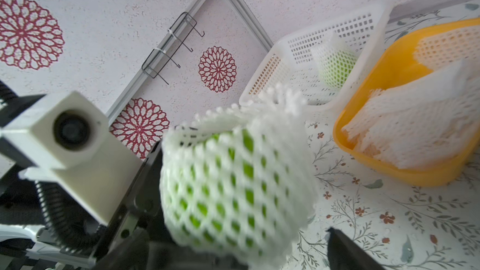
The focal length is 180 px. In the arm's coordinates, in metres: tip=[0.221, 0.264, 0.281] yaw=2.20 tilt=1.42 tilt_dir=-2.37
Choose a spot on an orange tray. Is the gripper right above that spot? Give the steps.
Orange tray: pixel (376, 166)
Going straight down, the gripper lands: below the image
Offset right in the image ≈ 0.074 m
Offset up in the image ≈ 0.141 m
Image right, in the arm's axes = (cos(yaw), sin(yaw)) = (cos(2.20), sin(2.20)) = (-0.589, 0.808)
Image up, in the arm's axes = (-sin(yaw), cos(yaw)) = (-0.808, -0.589)
Move = offset right × image right + offset up × image up = 0.074 × (-0.589, 0.808) + 0.141 × (-0.808, -0.589) = (-0.158, -0.023) m
Goal = tip + move = (0.221, 0.264) + (-0.158, -0.023) = (0.063, 0.241) m
Length of the move = √((-0.158)² + (-0.023)²) = 0.160 m
Lined up (within 0.02 m)? 0.160 ≥ 0.02, so no
